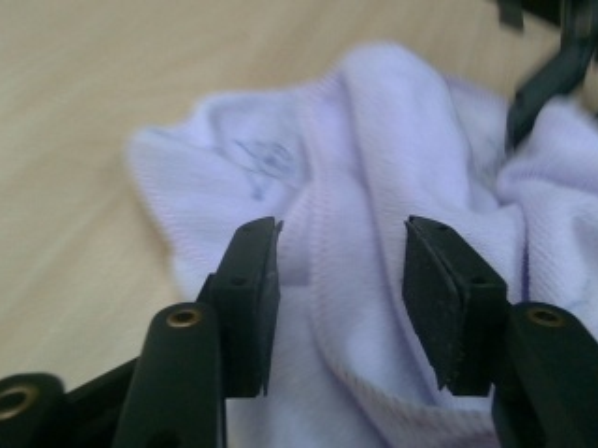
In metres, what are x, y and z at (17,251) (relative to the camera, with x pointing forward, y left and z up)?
(0.147, 0.102, -0.010)

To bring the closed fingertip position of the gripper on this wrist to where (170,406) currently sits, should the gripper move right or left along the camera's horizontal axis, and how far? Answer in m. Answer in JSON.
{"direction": "left", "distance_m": 0.027}

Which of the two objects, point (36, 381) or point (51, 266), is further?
point (51, 266)

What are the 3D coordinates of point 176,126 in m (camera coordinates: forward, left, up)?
(0.193, 0.058, 0.046)

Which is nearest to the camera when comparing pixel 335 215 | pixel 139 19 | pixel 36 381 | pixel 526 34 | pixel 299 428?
pixel 36 381

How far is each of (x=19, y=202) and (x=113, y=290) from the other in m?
0.05

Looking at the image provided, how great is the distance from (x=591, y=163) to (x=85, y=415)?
0.453ft

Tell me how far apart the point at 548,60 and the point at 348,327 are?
0.14m

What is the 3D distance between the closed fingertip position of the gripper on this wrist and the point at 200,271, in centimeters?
5.5

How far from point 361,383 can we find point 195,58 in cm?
19.5

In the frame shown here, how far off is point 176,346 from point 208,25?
230 millimetres

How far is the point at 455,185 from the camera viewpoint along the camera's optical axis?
14.3cm

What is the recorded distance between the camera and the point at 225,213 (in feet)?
0.50

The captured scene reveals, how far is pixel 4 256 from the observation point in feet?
0.48

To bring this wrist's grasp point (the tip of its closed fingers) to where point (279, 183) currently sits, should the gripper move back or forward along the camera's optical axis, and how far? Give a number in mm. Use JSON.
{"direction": "forward", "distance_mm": 51}

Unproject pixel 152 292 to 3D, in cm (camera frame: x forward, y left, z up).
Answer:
(14.9, 5.4, -2.5)

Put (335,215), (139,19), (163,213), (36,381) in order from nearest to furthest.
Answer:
(36,381), (335,215), (163,213), (139,19)

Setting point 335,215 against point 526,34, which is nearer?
point 335,215

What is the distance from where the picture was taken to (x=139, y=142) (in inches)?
6.50

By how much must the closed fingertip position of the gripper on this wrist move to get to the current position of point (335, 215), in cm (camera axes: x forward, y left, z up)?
(1.5, -0.1, 1.0)

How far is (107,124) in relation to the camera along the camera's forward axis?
186mm

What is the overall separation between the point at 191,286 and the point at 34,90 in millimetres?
126

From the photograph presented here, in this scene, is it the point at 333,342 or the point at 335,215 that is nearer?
the point at 333,342

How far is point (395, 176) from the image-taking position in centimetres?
13.4

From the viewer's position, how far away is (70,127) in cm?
18.1

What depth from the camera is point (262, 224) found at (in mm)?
99

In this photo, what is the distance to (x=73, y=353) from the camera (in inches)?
5.25
